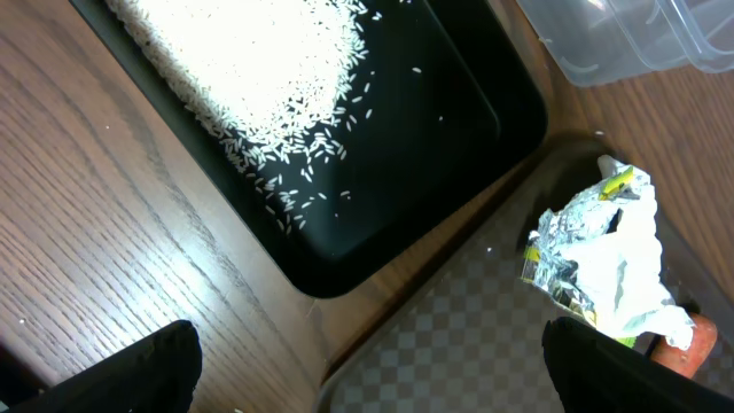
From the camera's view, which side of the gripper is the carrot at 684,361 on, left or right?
Right
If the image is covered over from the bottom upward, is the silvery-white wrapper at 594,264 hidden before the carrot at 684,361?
No
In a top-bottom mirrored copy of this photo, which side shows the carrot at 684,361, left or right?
Right
